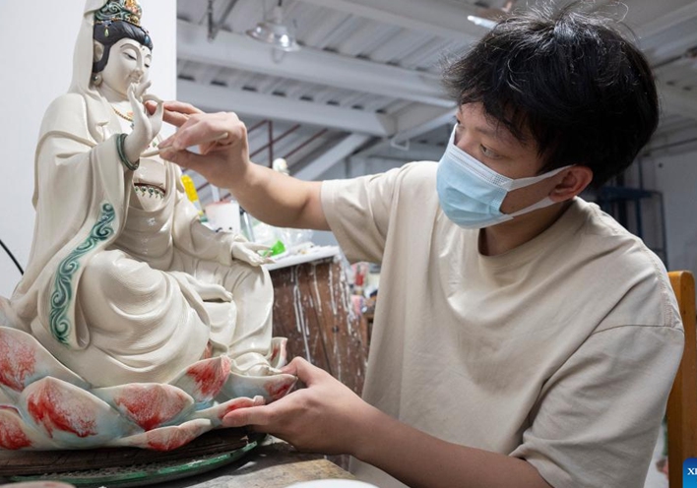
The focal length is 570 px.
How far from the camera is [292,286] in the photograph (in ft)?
7.65

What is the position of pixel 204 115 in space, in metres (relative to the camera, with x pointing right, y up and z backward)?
(-0.34, 0.30, -1.32)

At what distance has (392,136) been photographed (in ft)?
24.9

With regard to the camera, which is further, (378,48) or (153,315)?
(378,48)

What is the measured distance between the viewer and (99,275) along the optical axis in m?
1.11

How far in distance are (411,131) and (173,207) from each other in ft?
20.5

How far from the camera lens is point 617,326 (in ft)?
3.48

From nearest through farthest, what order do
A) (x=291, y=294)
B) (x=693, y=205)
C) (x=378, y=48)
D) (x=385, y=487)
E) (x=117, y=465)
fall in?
(x=117, y=465), (x=385, y=487), (x=291, y=294), (x=378, y=48), (x=693, y=205)

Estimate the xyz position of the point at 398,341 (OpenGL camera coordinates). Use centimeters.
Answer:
(13, -26, -150)

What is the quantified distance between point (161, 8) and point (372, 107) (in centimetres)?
544

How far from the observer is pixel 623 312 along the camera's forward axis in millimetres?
1070

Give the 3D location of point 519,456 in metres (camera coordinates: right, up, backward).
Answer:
(0.33, -0.41, -1.10)

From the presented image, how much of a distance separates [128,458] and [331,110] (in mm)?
6120

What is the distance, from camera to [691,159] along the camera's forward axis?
8950 mm

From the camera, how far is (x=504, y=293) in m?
1.26

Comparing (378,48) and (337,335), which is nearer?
(337,335)

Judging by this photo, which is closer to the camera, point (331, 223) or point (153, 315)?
point (153, 315)

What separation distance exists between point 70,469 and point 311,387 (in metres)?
0.47

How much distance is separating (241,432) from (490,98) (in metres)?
0.87

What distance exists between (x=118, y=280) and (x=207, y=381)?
0.27 metres

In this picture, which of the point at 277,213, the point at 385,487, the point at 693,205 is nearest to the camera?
the point at 385,487

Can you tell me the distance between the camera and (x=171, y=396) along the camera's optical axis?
1078 mm

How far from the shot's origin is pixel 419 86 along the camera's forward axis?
6.05 meters
